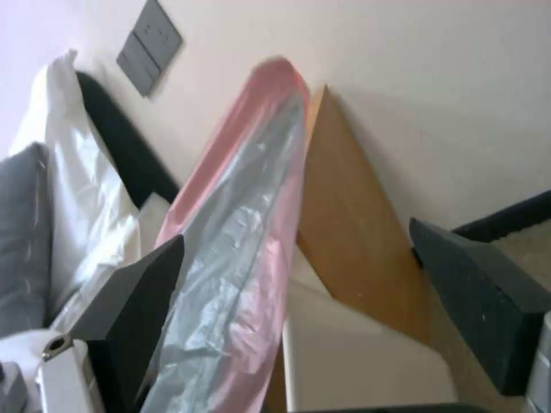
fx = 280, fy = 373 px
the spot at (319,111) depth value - 488 millimetres
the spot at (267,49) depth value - 568 millimetres
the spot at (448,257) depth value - 101 millimetres
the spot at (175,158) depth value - 763 millimetres
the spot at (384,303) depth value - 470 millimetres
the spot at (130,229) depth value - 635 millimetres
